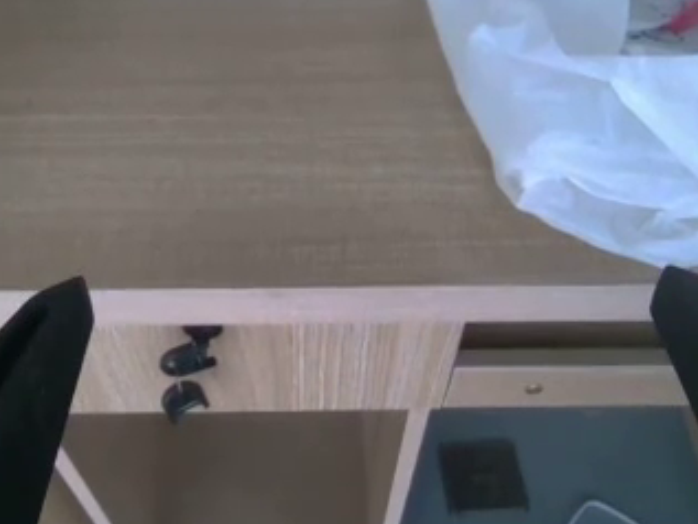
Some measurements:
Tell me the distance between the camera and the surface at (117, 300). No need to be exact. Tell me briefly. Around 34 cm.
i need the depth for the surface at (571, 445)
No need to be exact. Tell me briefly. 104 cm from the camera.
Could you work out the distance between the surface at (142, 342) and the surface at (591, 159)? No need to be exact. Tell me briefly. 24 cm
What is the distance between the surface at (120, 258) and the surface at (117, 300), measured point to point? No need to be exact. Tell me briefly. Looks like 2 cm.
Is the surface at (591, 159) less than 50 cm away from where the picture was taken? Return a boolean. True
the depth at the surface at (472, 492)? No need to be exact. Tell me briefly. It's roughly 99 cm from the lens.
Estimate how far the surface at (472, 492) lies from the surface at (45, 234) in the physical scene. No need to be exact. Tell me briefly. The distance is about 79 cm.
